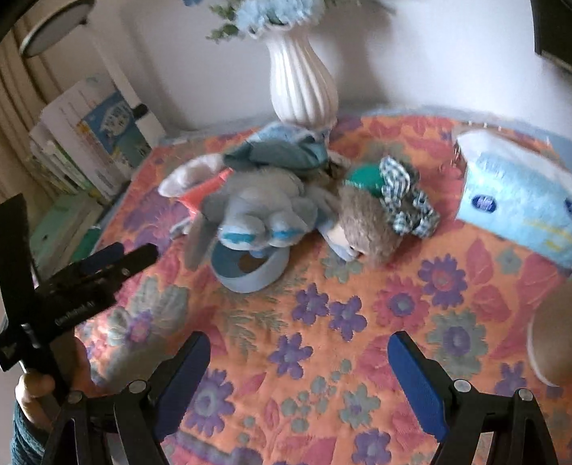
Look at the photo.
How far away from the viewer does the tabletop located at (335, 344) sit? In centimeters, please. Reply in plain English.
The range from the camera to the tabletop located at (335, 344) is 15.0cm.
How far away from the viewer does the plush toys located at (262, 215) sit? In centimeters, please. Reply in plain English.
The range from the camera to the plush toys located at (262, 215) is 15.3cm.
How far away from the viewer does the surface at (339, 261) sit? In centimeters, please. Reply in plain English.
The range from the camera to the surface at (339, 261) is 19.0cm.
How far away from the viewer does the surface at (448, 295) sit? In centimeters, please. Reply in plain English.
The range from the camera to the surface at (448, 295) is 14.4cm.
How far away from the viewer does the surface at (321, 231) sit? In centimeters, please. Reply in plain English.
The range from the camera to the surface at (321, 231) is 19.0cm.
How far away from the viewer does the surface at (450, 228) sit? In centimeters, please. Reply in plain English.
The range from the camera to the surface at (450, 228) is 17.7cm.
